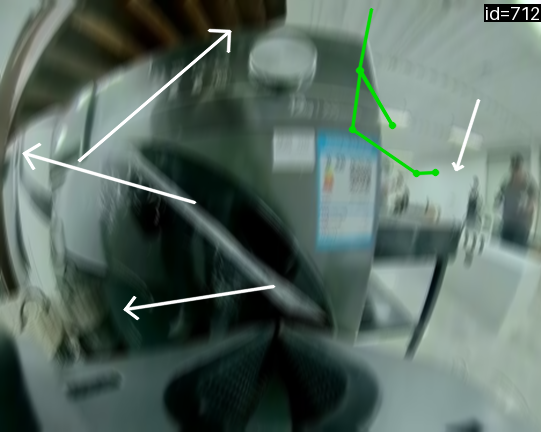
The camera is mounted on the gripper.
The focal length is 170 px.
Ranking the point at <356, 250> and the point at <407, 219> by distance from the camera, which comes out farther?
point at <407, 219>
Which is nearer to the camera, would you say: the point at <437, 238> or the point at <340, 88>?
point at <340, 88>
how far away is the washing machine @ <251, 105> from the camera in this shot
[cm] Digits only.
16.3
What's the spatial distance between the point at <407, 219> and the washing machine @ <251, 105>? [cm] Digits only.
65.9
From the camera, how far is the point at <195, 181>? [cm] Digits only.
15.5
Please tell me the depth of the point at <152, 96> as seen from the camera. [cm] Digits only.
16.7
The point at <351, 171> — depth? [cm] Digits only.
16.4
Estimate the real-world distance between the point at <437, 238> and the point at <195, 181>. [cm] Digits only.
78.3
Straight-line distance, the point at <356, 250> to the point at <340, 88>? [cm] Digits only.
17.3
